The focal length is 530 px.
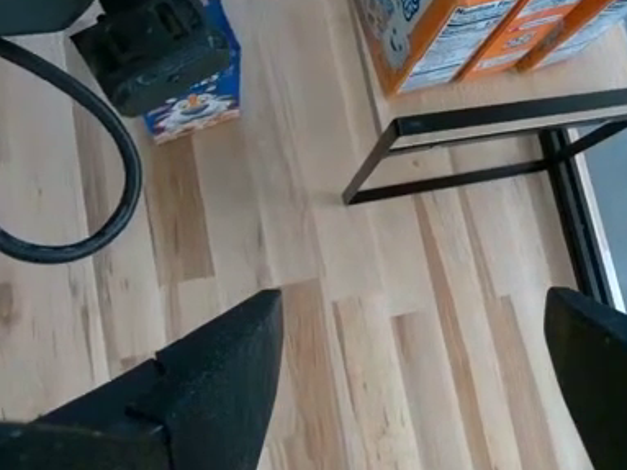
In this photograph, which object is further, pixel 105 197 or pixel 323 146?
pixel 323 146

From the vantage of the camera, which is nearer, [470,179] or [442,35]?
[442,35]

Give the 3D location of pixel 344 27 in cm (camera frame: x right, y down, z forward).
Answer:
(3.0, -19.4, 48.9)

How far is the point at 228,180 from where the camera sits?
453 millimetres

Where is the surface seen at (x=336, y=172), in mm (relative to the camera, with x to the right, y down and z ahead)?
(21, -55, 466)

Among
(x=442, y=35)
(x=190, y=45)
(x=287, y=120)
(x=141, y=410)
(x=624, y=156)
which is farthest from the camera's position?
(x=624, y=156)

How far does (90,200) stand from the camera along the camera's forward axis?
43.7cm

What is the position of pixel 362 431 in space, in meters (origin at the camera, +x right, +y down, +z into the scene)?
(0.041, 0.160, 0.435)

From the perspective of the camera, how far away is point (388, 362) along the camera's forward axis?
17.57 inches

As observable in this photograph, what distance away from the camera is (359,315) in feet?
1.475

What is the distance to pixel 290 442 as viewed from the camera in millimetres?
427

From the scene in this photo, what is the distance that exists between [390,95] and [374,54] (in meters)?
0.027

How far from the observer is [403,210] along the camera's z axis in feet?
1.537

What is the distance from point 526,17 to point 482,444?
0.349m

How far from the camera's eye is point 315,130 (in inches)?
18.49

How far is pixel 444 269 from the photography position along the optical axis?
465 mm

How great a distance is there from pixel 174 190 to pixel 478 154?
27.4cm

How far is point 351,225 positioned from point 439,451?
204 millimetres

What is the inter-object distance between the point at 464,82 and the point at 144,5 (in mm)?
195

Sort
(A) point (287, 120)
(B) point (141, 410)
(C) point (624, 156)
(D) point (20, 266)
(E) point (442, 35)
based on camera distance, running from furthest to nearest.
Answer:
(C) point (624, 156) > (A) point (287, 120) > (D) point (20, 266) > (E) point (442, 35) > (B) point (141, 410)

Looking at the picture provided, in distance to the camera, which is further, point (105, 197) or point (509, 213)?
point (509, 213)

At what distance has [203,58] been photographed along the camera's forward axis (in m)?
0.226

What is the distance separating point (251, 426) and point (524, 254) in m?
0.439
